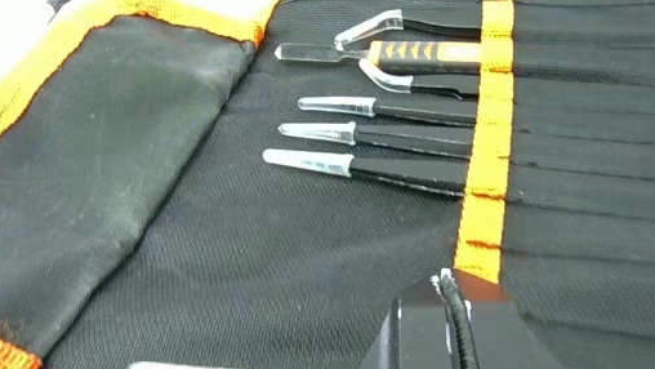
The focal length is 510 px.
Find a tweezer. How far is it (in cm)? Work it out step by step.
Pixel: (458, 22)
Edge pixels: (343, 31), (479, 19)
Span in the image = √((479 - 343)² + (31 - 19)²) = 137 px
Physical span ≈ 4.7 cm
Depth = focal length · physical span / span in the image = 510 · 4.7 / 137 = 17.5 cm
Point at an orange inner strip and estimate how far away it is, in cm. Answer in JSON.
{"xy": [10, 368], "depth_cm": 10.2}
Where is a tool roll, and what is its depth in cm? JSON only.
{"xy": [145, 238], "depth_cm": 13.1}
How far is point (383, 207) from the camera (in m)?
0.13
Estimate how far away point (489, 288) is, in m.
0.09
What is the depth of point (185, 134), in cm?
15.2
